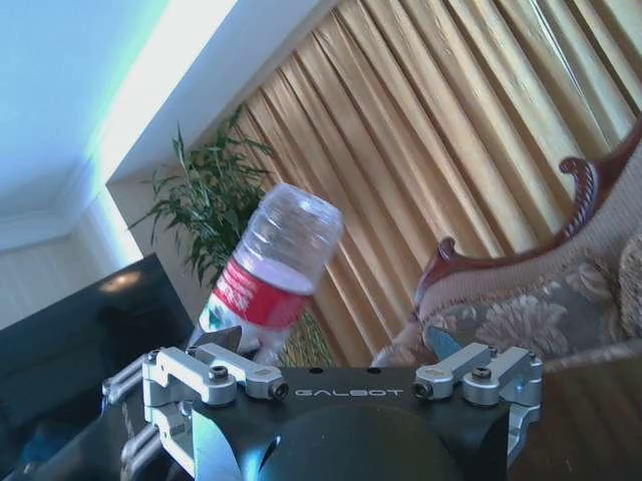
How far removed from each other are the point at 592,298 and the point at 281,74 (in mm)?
2208

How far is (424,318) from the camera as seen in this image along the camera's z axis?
5.418 ft

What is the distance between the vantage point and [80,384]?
2.03m

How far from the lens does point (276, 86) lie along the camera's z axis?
105.46 inches

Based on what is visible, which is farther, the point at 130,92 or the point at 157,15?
the point at 130,92

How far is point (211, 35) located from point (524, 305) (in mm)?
1799

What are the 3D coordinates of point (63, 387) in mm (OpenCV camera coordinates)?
(-1282, 733, 1969)

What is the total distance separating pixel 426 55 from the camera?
2.10 metres

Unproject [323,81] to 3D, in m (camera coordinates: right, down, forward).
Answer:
(0.043, -1.022, 2.477)

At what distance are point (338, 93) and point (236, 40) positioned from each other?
2.321 ft

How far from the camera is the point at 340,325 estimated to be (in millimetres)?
2904

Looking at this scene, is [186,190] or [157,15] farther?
[186,190]

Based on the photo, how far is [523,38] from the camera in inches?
72.35

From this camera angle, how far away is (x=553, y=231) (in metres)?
1.99

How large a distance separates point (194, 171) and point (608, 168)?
2.00 m

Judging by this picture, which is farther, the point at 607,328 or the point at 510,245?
the point at 510,245

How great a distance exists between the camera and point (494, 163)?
2.05 meters

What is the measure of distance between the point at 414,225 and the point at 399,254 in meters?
0.22

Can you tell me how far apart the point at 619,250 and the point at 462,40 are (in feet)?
4.21

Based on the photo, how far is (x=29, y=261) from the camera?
2993mm

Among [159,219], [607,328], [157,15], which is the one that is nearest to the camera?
[607,328]

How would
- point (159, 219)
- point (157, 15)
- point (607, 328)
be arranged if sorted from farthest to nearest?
1. point (159, 219)
2. point (157, 15)
3. point (607, 328)

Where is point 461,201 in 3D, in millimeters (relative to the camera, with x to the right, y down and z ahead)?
(817, -232, 2207)
